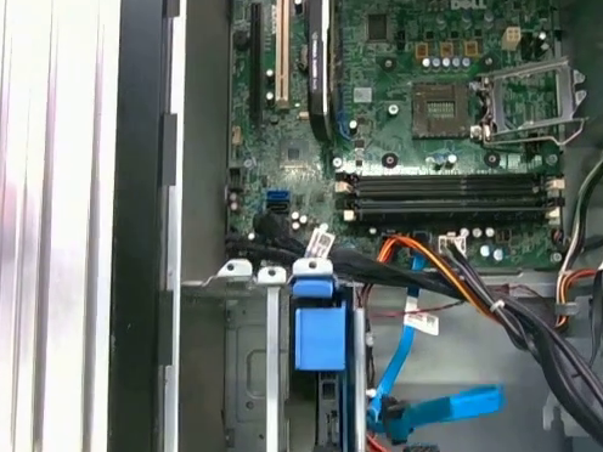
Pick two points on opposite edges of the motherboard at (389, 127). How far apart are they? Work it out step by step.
Actual size ≈ 23.4 cm
Edge pixels: (231, 127), (557, 127)
Size in pixels = 557 - 231 = 326 px
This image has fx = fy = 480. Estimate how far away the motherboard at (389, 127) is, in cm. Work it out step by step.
Distance = focal length · actual size / size in pixels = 480 · 23.4 / 326 = 34.5 cm
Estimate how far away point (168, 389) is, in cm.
20.0
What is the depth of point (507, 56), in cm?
35.7
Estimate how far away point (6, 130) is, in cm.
39.1
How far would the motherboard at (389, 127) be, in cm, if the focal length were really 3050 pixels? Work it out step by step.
Distance = focal length · actual size / size in pixels = 3050 · 23.4 / 326 = 218.9 cm
